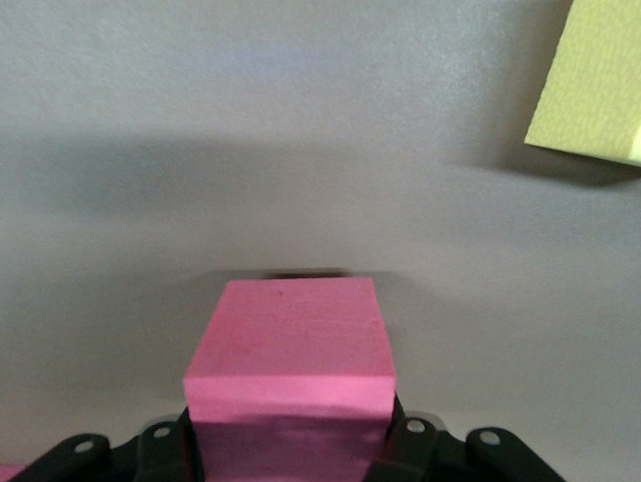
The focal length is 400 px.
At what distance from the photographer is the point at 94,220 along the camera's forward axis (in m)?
0.177

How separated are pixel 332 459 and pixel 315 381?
1.17 inches

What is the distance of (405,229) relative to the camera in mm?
175

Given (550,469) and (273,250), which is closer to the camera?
(550,469)

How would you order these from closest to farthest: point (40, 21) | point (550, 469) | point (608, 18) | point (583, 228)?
point (550, 469), point (608, 18), point (40, 21), point (583, 228)

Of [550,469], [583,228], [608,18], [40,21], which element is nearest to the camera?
[550,469]

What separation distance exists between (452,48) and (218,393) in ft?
0.488

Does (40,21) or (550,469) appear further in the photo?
(40,21)

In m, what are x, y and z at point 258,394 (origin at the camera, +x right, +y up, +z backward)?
(-0.017, -0.043, -0.109)

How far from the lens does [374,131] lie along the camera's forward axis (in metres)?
0.162

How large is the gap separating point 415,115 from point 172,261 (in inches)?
4.91

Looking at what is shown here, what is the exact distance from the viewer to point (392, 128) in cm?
16.2

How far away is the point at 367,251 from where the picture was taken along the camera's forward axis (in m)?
0.178

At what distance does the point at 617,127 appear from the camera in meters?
0.112

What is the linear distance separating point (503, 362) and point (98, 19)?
0.766 ft

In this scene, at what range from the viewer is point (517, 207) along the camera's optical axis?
0.171m

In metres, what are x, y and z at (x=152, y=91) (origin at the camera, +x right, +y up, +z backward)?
(-0.068, 0.061, -0.159)

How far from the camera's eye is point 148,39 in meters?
0.153

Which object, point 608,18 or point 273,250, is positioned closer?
point 608,18

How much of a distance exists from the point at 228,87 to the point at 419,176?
3.42 inches

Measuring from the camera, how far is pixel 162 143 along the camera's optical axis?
16.6 cm

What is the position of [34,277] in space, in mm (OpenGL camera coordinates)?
(-135, -17, -186)

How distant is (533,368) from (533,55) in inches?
5.73
